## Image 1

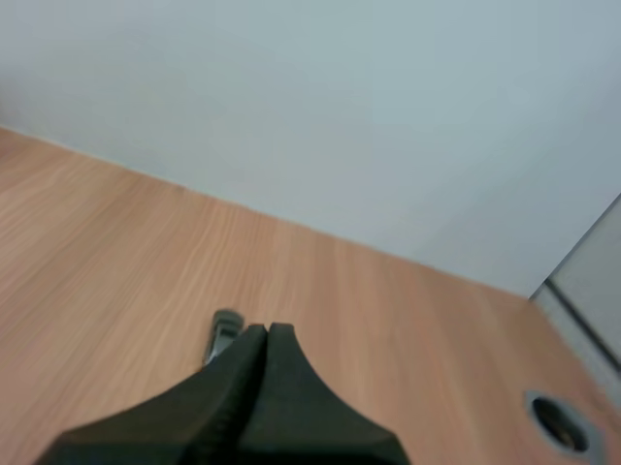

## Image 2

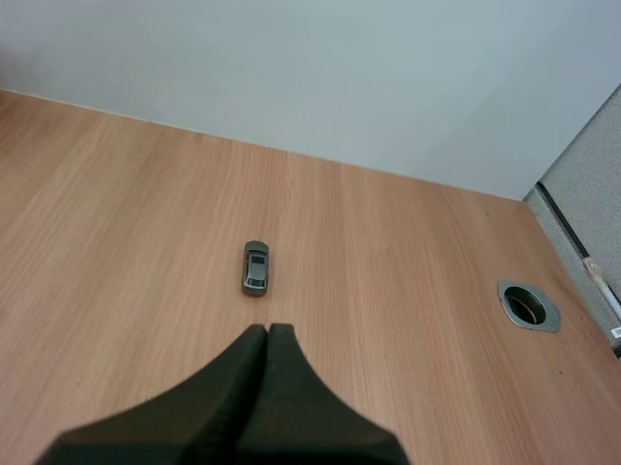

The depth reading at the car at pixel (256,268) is 0.383 m.
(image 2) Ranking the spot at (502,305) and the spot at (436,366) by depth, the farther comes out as the spot at (502,305).
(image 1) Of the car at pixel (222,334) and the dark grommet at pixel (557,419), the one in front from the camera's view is the car.
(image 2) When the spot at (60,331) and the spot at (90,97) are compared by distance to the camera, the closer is the spot at (60,331).
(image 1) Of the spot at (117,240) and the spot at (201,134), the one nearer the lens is the spot at (117,240).
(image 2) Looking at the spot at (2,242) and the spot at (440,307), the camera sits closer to the spot at (2,242).
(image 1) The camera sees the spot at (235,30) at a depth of 0.392 m.
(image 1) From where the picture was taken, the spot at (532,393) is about 0.398 m away.
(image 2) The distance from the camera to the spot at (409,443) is 0.324 m.
